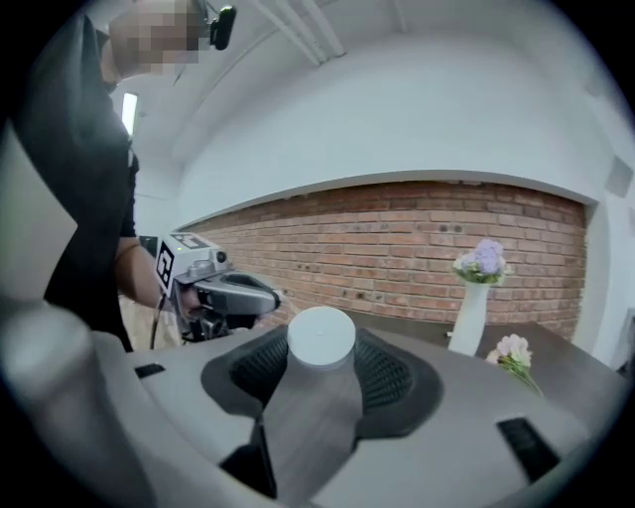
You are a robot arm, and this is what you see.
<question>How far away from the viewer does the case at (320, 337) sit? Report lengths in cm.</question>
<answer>9.6</answer>
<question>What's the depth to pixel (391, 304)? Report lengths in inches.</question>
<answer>26.7</answer>
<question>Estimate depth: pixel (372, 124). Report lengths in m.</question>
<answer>0.604</answer>
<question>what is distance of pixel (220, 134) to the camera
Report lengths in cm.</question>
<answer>131.6</answer>
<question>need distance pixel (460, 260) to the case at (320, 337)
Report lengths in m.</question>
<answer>0.485</answer>
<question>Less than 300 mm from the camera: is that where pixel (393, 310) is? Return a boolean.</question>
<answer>False</answer>
